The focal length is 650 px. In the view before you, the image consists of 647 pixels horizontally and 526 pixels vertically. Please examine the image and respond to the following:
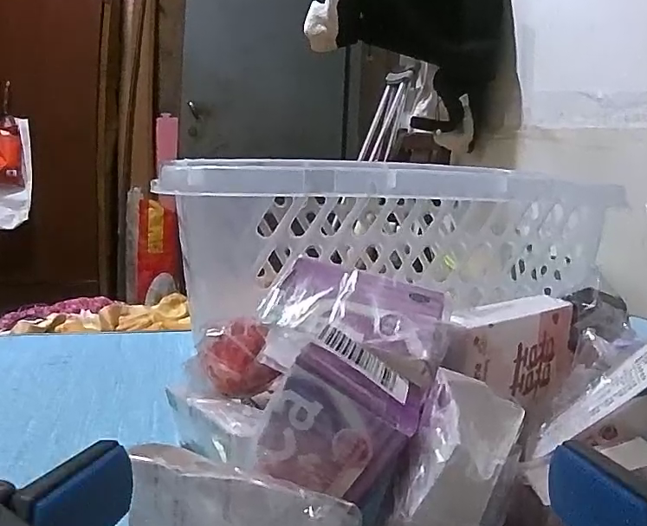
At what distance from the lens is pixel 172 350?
43.1cm

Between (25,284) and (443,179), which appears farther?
(25,284)

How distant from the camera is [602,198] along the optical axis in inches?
14.30

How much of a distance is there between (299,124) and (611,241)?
6.344ft

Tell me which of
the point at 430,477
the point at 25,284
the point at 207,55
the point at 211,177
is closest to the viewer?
the point at 430,477

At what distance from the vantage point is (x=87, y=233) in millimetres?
2406

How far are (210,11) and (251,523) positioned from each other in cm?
277.6

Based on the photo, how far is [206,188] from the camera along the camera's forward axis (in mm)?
306

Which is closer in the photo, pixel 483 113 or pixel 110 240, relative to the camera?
pixel 483 113

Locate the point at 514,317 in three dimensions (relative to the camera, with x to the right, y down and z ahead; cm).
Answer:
(7.9, 2.2, 25.9)

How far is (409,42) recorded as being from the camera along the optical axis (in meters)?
1.449

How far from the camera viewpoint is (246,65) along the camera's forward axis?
107.93 inches

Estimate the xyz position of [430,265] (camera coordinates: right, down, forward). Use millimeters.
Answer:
(57, 1, 345)

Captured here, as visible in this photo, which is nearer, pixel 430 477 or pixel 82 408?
pixel 430 477

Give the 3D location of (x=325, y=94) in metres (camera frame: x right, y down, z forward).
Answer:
(0.006, -0.765, 2.877)

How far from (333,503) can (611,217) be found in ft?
3.619

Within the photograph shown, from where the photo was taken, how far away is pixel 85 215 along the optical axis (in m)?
2.391

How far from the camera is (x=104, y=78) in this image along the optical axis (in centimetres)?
238.0

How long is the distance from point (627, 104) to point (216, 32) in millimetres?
2033

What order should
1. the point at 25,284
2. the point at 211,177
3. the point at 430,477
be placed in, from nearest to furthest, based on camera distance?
the point at 430,477, the point at 211,177, the point at 25,284

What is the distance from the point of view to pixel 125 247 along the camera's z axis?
2608mm

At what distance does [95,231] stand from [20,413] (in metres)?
2.231

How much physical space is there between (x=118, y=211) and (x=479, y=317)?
2550mm
